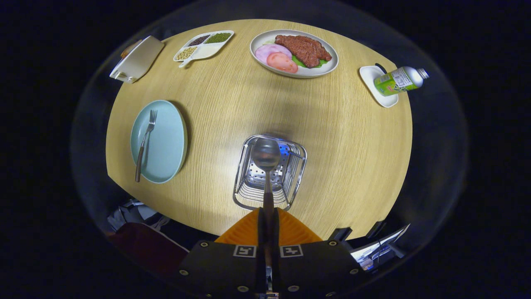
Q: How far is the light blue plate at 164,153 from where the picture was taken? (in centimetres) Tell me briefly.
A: Close to 24.4 centimeters.
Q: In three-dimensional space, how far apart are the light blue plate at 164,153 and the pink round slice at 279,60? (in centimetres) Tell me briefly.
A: Close to 33.7 centimeters.
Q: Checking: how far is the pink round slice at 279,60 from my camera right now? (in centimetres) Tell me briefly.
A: Close to 21.1 centimeters.
